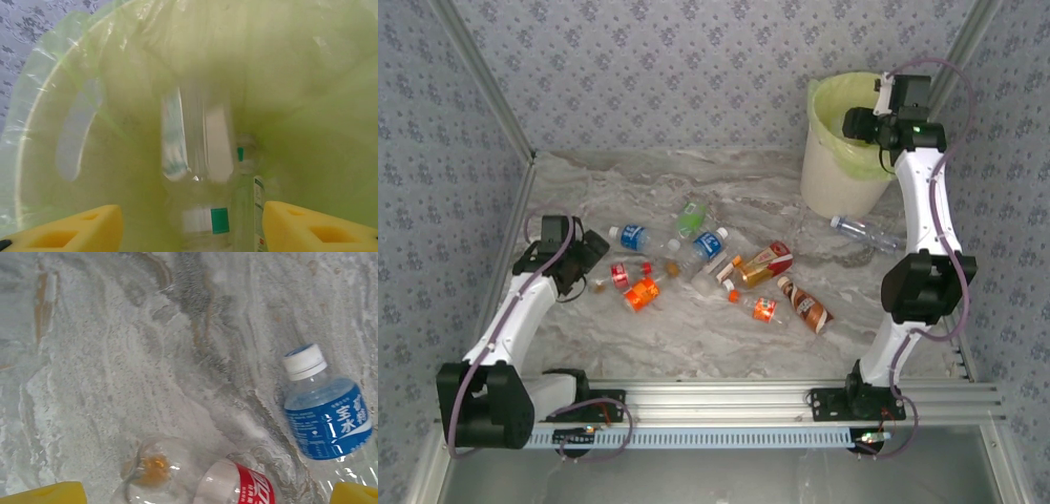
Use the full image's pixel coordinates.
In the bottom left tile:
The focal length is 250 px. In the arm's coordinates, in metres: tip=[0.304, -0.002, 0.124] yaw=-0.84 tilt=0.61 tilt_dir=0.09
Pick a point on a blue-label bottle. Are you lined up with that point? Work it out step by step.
Blue-label bottle: pixel (329, 422)
Going straight down, the gripper lands at: (154, 452)
Gap right in the picture ≈ 0.123 m
Gap up in the picture ≈ 0.024 m
Picture right, in the arm's axes = (cos(yaw), sin(yaw)) = (cos(-0.84), sin(-0.84)) = (0.667, -0.745)
Picture up, in the arm's axes = (-sin(yaw), cos(yaw)) = (0.745, 0.667)
Move = gap right × picture right + gap up × picture up = 0.123 × (0.667, -0.745) + 0.024 × (0.745, 0.667) = (0.100, -0.076) m
Goal = tip + move = (0.304, -0.002) + (0.100, -0.076) = (0.404, -0.078) m
Length of the move = √(0.100² + (-0.076)²) = 0.126 m
Lined up (within 0.02 m)? 0.126 ≥ 0.02, so no
